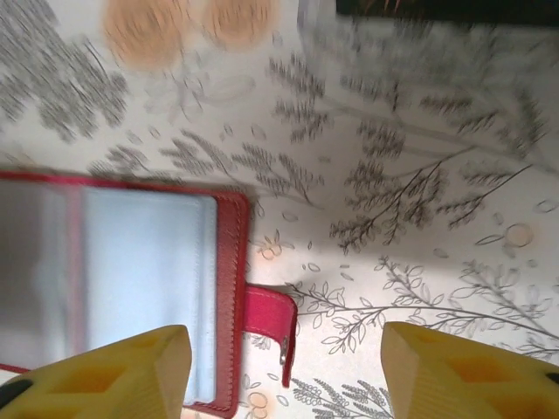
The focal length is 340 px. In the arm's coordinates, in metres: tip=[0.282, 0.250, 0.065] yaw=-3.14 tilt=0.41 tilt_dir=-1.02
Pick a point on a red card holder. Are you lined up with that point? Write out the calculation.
Red card holder: pixel (251, 309)
Spot straight below the gripper: (312, 281)
Offset right in the picture: about -0.028 m
Offset up in the picture: about -0.014 m
Picture right, in the arm's axes = (cos(yaw), sin(yaw)) = (cos(-3.14), sin(-3.14)) = (-1.000, -0.002)
Picture up, in the arm's axes = (-sin(yaw), cos(yaw)) = (0.002, -1.000)
Move = offset right * picture right + offset up * picture up = -0.028 * (-1.000, -0.002) + (-0.014) * (0.002, -1.000) = (0.028, 0.014) m
New position = tip + move = (0.282, 0.250) + (0.028, 0.014) = (0.310, 0.264) m
Distance to move = sqrt(0.028^2 + 0.014^2) = 0.031 m
Lined up (within 0.02 m)? 0.031 >= 0.02, so no
